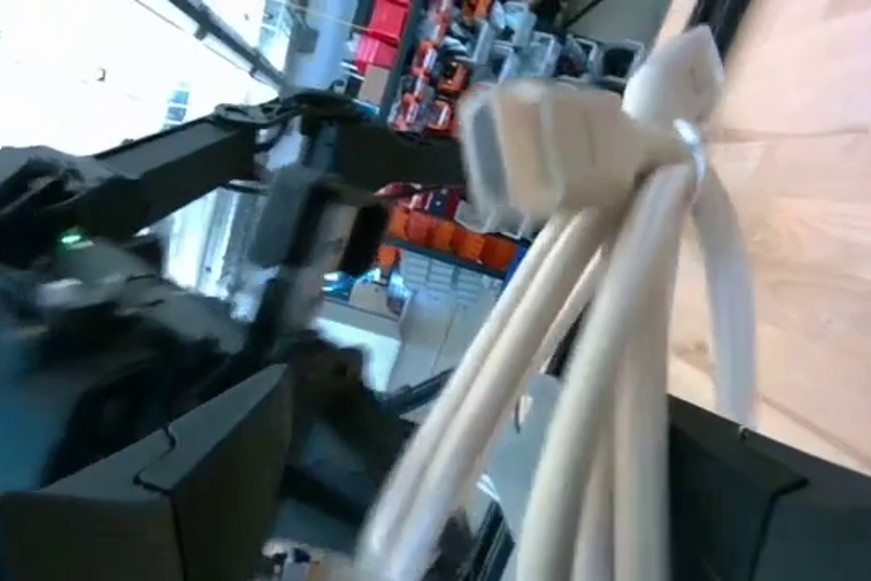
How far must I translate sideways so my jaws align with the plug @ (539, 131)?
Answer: right 1.4 cm
